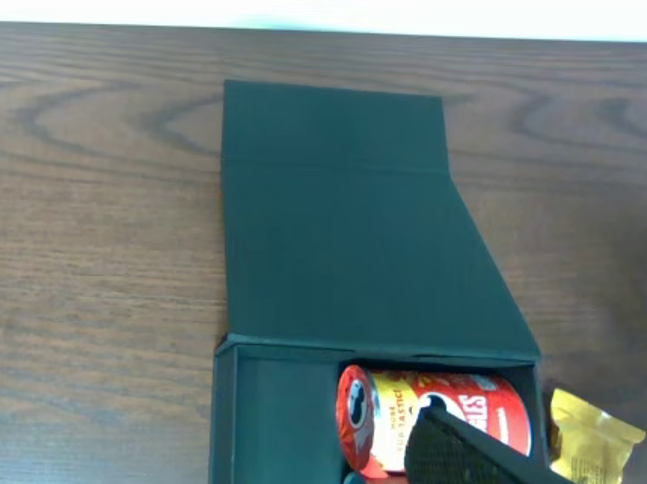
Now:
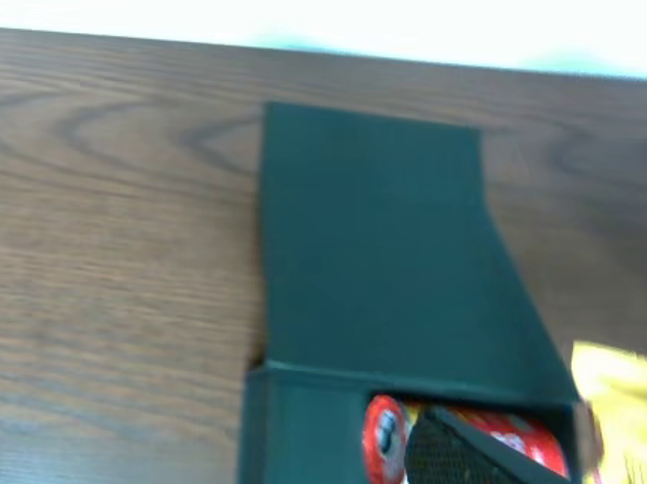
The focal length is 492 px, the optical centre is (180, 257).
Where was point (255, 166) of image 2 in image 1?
[219, 145]
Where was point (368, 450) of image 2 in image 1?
[341, 420]
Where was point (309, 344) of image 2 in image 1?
[271, 316]
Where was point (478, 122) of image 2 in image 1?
[441, 91]
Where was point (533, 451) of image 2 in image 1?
[498, 411]
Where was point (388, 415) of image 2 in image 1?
[356, 384]
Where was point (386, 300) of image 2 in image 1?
[349, 269]
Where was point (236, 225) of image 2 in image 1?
[200, 205]
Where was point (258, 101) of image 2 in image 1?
[219, 81]
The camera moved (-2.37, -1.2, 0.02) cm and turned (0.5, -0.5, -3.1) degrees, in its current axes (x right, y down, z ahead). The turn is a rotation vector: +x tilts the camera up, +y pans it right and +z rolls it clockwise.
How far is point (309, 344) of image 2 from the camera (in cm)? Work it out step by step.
Same point in image 1: (271, 316)
Lens distortion: small
With the camera's turn undone = (271, 316) rotated by (-0.5, 0.5, 3.1) degrees = (272, 325)
Parallax in x = 272 - 309 = -37 px
Pixels from centre = 272 - 180 = 92 px
Depth = (focal length * move right - pixels from centre * move ahead) / parallax = (492 * (-2.37) - 92 * 0.02) / (-37) = (-1166.04 - 1.84) / (-37) = -1167.88 / (-37) = 31.6 cm
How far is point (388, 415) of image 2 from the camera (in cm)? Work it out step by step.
Same point in image 1: (356, 384)
Lens distortion: small
With the camera's turn undone = (356, 384) rotated by (-0.5, 0.5, 3.1) degrees = (354, 399)
Parallax in x = 354 - 388 = -34 px
Pixels from centre = 354 - 180 = 174 px
Depth = (focal length * move right - pixels from centre * move ahead) / parallax = (492 * (-2.37) - 174 * 0.02) / (-34) = (-1166.04 - 3.48) / (-34) = -1169.52 / (-34) = 34.4 cm
